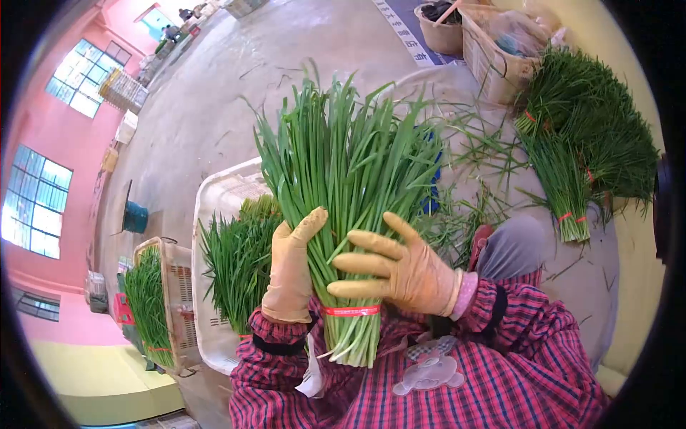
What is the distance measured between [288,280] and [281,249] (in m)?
0.04

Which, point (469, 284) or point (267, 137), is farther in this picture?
point (267, 137)

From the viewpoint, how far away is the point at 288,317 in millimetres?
241

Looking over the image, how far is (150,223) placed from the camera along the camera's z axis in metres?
1.42

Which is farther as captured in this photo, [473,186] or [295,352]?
[473,186]

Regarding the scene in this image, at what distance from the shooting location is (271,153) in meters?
0.31

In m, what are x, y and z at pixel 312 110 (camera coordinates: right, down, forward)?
(-0.037, -0.155, 0.317)

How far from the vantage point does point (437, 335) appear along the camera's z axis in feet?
1.02

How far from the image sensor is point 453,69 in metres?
0.85

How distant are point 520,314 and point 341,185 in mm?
306

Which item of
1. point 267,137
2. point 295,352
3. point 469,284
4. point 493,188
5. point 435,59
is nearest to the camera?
point 469,284

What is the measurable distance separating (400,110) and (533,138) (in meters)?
0.64

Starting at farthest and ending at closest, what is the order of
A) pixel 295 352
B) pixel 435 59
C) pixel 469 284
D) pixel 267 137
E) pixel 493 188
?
1. pixel 435 59
2. pixel 493 188
3. pixel 267 137
4. pixel 295 352
5. pixel 469 284

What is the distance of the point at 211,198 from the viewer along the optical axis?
27.98 inches

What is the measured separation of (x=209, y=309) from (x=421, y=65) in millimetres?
1486

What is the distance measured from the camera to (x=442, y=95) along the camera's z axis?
0.85m

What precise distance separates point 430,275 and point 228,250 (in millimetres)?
619

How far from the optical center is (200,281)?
618 mm

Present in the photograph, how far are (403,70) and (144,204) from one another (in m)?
2.50

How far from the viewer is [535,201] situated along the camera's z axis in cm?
60.5

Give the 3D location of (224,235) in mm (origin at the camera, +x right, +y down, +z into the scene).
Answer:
(-375, 87, 672)

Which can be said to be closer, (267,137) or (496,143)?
(267,137)

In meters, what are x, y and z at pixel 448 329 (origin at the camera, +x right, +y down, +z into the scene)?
(0.197, 0.210, 0.305)
